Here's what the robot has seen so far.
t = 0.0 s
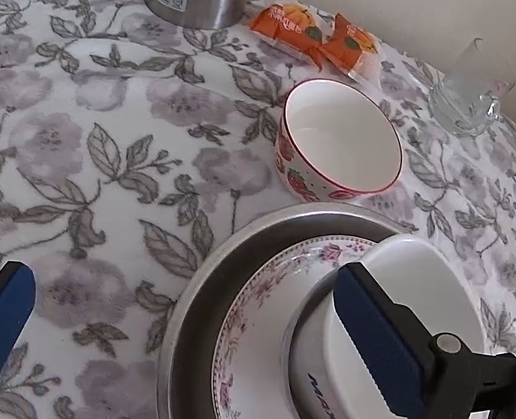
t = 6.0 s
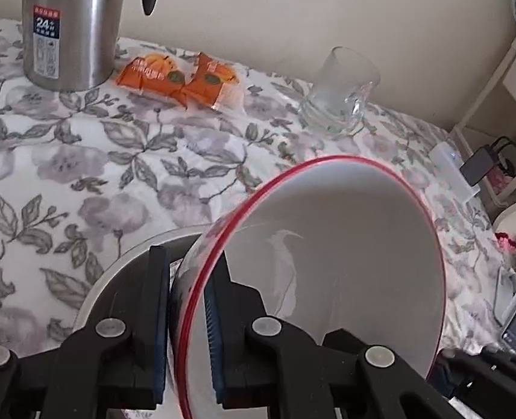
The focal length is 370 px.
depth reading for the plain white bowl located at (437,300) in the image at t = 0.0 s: 19.7 cm
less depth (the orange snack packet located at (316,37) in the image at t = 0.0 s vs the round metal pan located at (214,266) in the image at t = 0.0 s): the round metal pan
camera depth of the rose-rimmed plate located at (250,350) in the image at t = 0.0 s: 22.9 cm
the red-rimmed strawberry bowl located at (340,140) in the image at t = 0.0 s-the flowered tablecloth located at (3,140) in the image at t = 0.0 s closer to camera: the flowered tablecloth
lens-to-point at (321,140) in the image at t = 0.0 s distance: 35.4 cm
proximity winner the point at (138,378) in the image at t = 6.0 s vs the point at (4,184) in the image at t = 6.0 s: the point at (138,378) in the image at t = 6.0 s
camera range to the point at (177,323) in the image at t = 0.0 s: 19.2 cm
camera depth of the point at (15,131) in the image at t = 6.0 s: 32.9 cm
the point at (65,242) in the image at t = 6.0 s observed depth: 30.0 cm
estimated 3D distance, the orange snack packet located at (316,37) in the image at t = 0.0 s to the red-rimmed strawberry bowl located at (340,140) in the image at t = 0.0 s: 12.8 cm
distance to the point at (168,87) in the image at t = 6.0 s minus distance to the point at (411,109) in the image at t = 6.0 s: -30.0 cm
